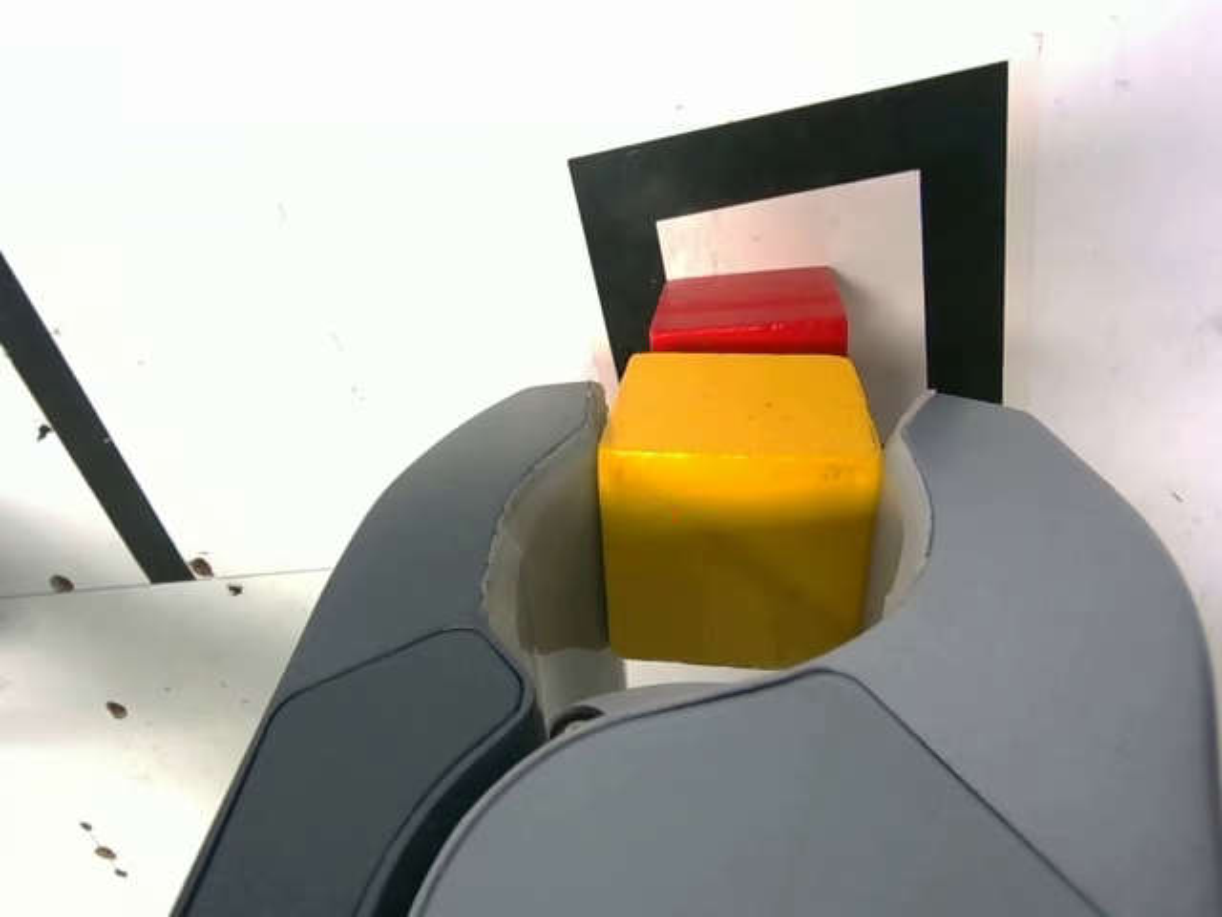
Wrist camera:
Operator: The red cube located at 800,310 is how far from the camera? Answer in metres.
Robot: 0.156 metres
